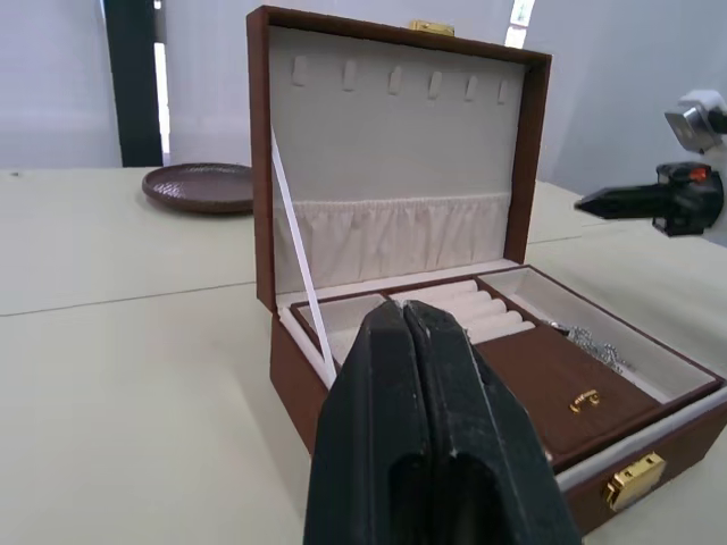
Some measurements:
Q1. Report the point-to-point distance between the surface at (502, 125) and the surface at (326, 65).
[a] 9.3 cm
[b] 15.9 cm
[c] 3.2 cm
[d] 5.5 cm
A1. [b] 15.9 cm

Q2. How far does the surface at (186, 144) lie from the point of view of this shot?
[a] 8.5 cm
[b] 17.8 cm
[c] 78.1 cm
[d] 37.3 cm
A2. [c] 78.1 cm

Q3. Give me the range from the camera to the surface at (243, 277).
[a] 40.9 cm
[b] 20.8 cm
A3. [a] 40.9 cm

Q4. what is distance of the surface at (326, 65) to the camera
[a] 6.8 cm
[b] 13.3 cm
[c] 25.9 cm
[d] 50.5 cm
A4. [c] 25.9 cm

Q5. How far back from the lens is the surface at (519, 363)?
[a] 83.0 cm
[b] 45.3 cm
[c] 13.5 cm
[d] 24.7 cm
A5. [d] 24.7 cm

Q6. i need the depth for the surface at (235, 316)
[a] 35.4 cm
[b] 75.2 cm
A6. [a] 35.4 cm

